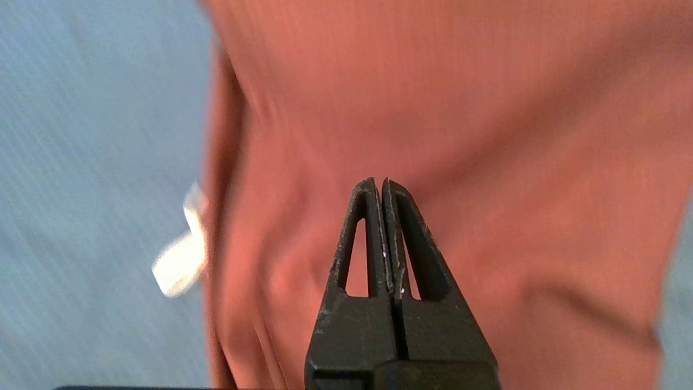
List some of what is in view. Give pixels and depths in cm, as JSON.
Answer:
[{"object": "brown shorts", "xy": [432, 135], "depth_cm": 17.0}]

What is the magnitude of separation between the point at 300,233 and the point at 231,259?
0.038 metres

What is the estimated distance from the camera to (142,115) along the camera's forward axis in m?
0.197

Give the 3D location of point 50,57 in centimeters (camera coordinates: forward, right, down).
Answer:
(20.9, -18.3, -8.6)

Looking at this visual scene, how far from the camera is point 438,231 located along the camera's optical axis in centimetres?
17.4

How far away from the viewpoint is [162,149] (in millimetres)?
194

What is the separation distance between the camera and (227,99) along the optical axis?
0.606ft

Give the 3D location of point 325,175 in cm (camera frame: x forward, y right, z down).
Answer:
(18.2, -1.3, -1.1)

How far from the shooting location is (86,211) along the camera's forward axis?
7.88 inches

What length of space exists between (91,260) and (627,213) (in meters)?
0.290

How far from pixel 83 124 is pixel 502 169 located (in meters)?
0.238

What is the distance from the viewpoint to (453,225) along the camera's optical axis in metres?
0.173

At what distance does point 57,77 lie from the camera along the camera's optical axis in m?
0.208

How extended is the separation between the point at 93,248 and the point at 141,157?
60mm

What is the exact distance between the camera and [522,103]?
165 millimetres
